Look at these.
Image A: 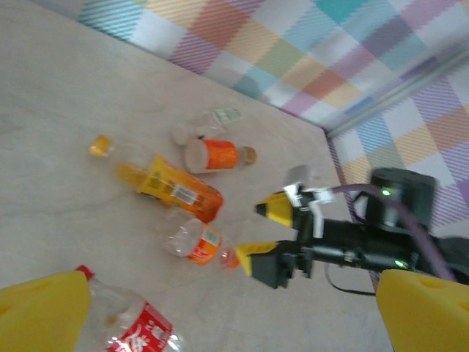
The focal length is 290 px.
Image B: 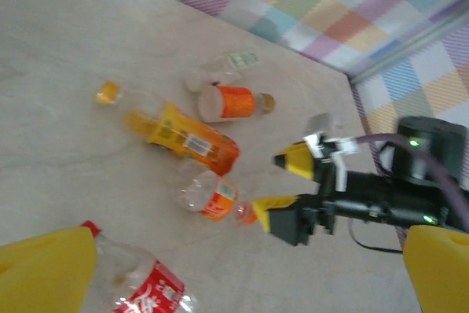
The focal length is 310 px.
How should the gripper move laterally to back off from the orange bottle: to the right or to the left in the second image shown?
Right

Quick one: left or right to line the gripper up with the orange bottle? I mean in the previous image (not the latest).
Left

